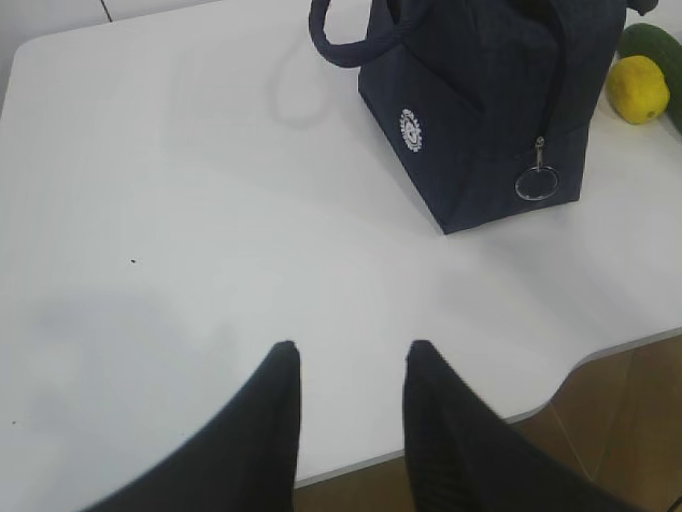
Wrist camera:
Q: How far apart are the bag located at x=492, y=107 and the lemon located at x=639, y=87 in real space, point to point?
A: approx 23.8 cm
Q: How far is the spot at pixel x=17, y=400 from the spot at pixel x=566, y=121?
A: Close to 42.1 cm.
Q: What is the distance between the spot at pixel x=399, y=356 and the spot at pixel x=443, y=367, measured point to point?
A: It comes to 28.1 cm.
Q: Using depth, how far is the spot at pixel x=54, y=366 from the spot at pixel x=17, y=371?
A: About 2.6 cm apart.
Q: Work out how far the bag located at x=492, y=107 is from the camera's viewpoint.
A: 33.8 cm, roughly.
